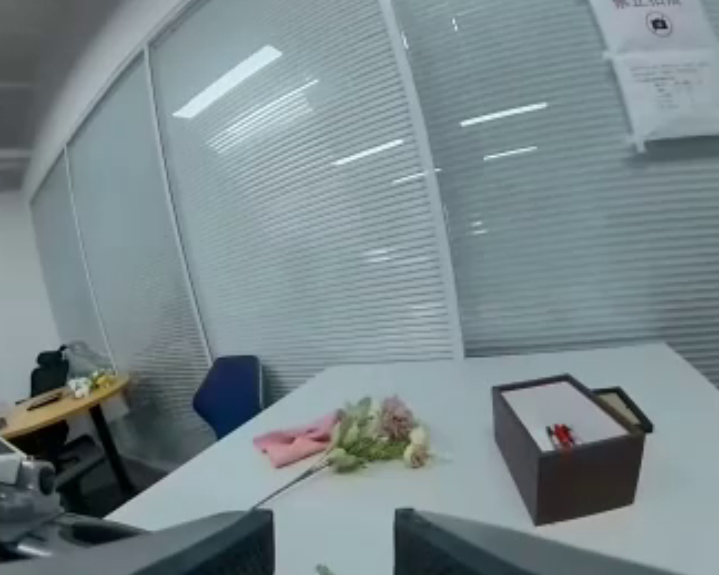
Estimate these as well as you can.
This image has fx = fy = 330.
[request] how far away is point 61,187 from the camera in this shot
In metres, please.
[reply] 1.989
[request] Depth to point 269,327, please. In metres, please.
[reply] 1.263
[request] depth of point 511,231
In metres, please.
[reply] 0.873
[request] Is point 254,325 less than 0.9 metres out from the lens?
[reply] No
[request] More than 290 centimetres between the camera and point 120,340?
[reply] No
